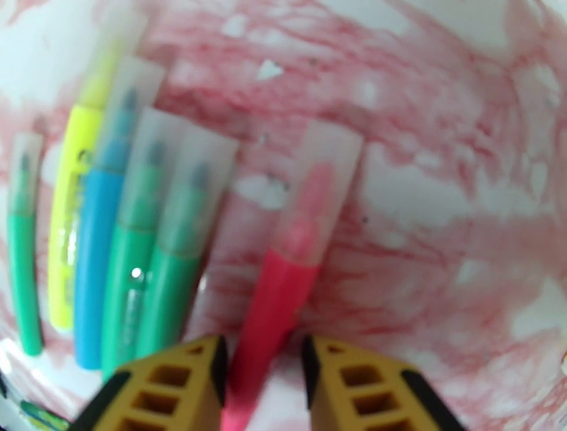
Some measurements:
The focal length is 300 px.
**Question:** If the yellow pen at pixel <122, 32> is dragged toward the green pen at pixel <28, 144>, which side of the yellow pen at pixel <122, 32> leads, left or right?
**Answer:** Left.

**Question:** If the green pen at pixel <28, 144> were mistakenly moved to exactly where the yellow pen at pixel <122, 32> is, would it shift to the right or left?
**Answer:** Right.

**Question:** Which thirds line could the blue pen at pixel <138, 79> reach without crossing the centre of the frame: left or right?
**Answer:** Left.

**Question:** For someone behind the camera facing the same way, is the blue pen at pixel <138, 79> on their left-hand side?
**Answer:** Yes.

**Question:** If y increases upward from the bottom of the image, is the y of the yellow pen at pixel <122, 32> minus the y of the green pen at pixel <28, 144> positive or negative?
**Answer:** Positive.

